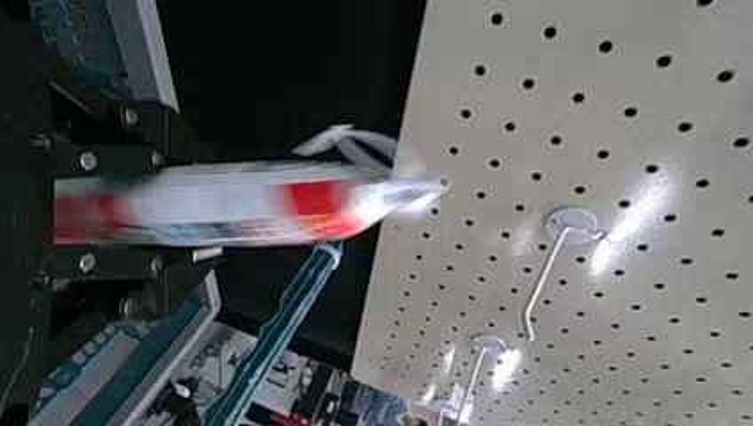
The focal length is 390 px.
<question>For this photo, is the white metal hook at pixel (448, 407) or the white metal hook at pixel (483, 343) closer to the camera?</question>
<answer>the white metal hook at pixel (483, 343)</answer>
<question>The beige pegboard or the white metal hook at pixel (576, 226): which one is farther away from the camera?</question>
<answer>the white metal hook</answer>
